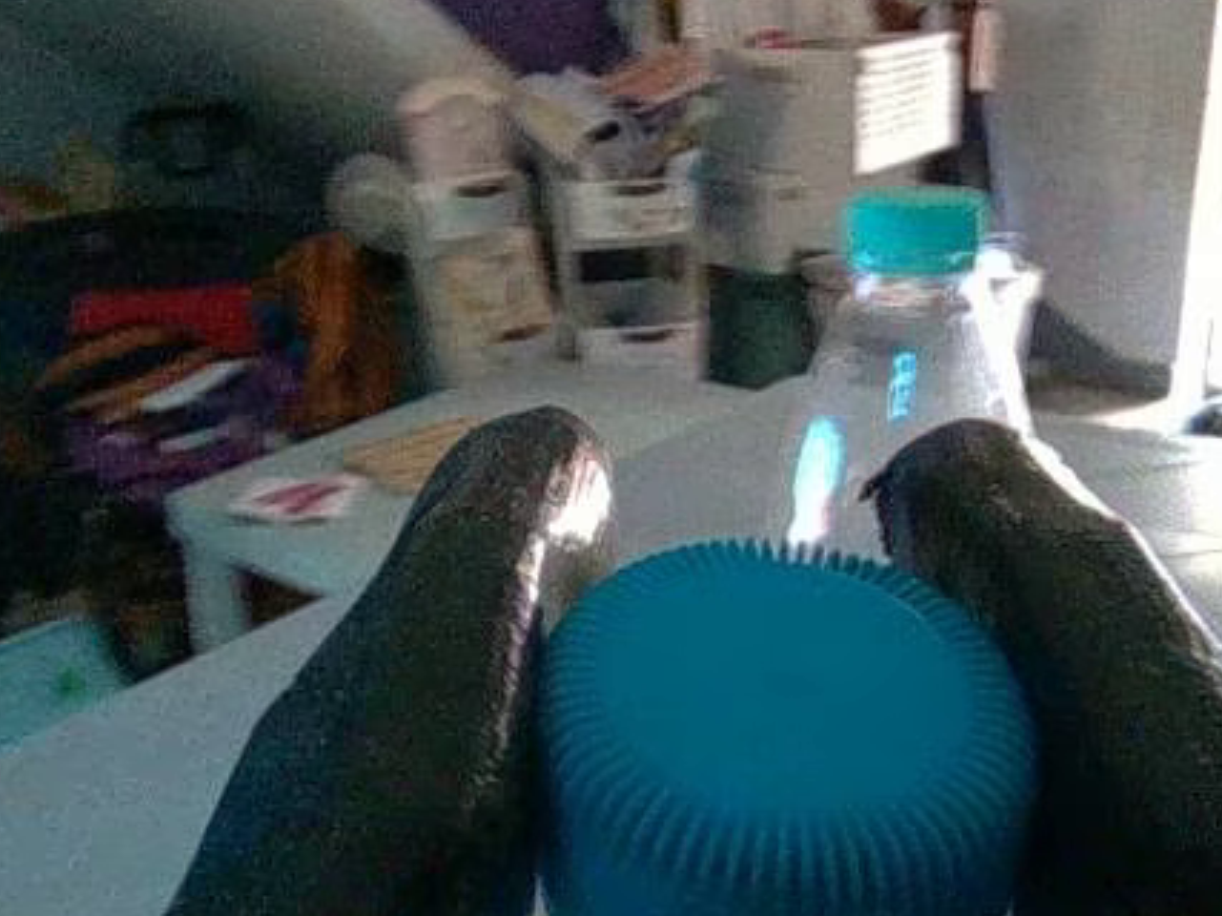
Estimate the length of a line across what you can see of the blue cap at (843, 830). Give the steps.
Physical size ≈ 2.6 cm
Endpoints: (541, 816), (1018, 839)
Size in pixels = √((1018 − 541)² + (839 − 816)²) = 478 px
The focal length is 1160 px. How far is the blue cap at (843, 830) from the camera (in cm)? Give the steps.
Distance = focal length × physical size / size in pixels = 1160 × 2.6 / 478 = 6.3 cm
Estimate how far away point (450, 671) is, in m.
0.07
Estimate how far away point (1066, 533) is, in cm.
7.5
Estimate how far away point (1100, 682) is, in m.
0.07
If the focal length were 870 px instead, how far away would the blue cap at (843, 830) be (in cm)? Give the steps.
Distance = focal length × physical size / size in pixels = 870 × 2.6 / 478 = 4.7 cm
